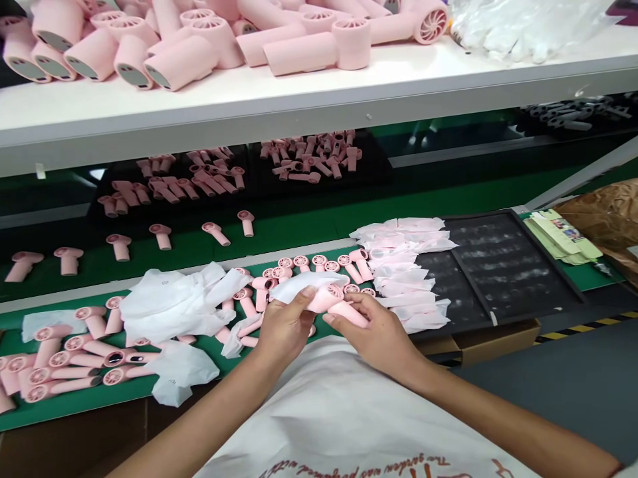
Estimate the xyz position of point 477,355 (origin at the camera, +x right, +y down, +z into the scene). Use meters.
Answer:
(0.677, 0.665, 0.808)

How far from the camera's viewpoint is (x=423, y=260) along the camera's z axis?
61.2 cm

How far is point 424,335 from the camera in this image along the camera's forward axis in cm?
50.2

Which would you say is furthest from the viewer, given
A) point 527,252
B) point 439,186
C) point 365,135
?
point 365,135

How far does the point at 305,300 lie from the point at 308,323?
0.07 metres

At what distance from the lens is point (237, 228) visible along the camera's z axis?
722 millimetres

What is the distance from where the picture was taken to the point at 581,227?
0.57 m

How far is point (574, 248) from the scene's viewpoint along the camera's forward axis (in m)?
0.53

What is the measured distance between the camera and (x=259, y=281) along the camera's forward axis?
588 mm

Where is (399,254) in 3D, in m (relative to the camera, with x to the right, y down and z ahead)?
(0.236, 0.059, 0.583)

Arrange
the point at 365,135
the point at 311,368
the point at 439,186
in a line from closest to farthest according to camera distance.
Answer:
the point at 311,368 → the point at 439,186 → the point at 365,135

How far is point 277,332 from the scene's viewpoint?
263 mm

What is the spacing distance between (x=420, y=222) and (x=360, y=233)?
0.20m

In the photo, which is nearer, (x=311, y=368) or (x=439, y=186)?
(x=311, y=368)

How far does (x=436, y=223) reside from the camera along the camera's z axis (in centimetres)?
62.3

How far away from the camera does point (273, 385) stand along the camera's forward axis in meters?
0.27

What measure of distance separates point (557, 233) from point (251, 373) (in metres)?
0.91

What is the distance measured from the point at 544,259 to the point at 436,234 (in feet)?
1.20

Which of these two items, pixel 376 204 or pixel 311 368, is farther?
pixel 376 204

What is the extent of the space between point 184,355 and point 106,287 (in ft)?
1.38

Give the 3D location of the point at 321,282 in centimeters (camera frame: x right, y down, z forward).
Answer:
(0.5, 8.0, 28.9)

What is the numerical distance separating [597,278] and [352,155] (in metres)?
0.97

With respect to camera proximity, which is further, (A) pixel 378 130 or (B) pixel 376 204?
(A) pixel 378 130
